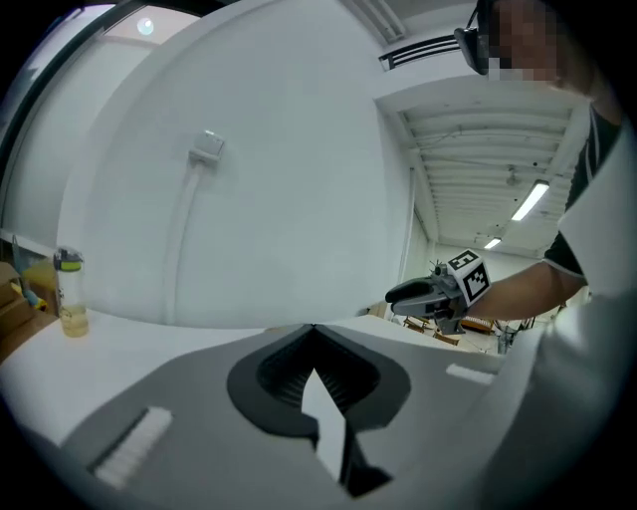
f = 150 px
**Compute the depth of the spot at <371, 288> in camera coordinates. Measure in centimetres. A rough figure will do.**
roughly 117 cm

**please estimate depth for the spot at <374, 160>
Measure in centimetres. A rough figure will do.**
roughly 98 cm

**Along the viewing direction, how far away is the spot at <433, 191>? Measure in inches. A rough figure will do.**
roughly 96 in

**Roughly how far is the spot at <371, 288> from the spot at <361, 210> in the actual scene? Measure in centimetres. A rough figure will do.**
roughly 64 cm

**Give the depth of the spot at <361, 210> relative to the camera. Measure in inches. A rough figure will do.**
roughly 36 in

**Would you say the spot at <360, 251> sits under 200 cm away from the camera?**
yes

